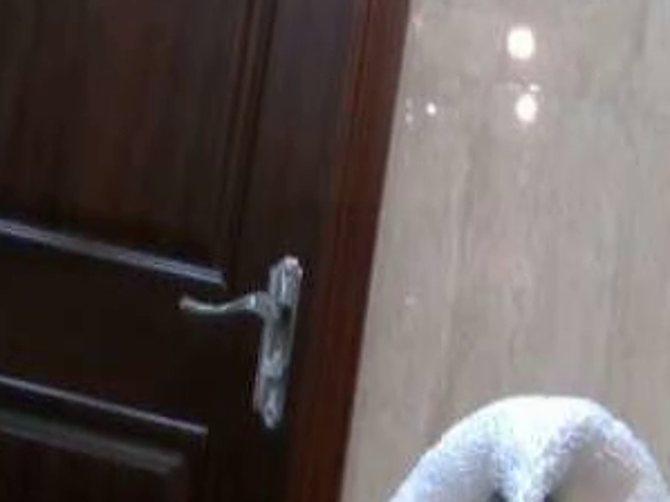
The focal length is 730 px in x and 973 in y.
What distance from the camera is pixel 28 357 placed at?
948mm

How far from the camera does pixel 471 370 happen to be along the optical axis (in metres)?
0.71

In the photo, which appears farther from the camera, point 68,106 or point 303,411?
point 68,106

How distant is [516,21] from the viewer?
0.73m

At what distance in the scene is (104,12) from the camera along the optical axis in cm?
95.8

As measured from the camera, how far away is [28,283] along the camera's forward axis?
0.95 metres

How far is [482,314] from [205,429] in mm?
357

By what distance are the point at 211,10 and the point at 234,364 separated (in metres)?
0.32

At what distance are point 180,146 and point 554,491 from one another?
0.76 m

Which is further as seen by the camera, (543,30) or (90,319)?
(90,319)

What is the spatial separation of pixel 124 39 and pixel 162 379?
1.022ft

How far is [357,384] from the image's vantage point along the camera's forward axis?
0.73 meters

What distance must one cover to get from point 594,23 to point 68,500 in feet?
2.38

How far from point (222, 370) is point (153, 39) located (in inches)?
12.28

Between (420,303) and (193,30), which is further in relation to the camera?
(193,30)

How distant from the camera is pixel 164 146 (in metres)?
0.93

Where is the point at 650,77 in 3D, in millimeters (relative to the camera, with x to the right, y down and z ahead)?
(317, -133, 686)

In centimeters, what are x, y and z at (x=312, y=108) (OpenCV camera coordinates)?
(-2.0, -12.6, 88.4)

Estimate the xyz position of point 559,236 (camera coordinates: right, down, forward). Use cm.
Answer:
(22.6, -1.2, 70.1)

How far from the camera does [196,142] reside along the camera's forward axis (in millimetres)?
916

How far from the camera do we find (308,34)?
0.89m
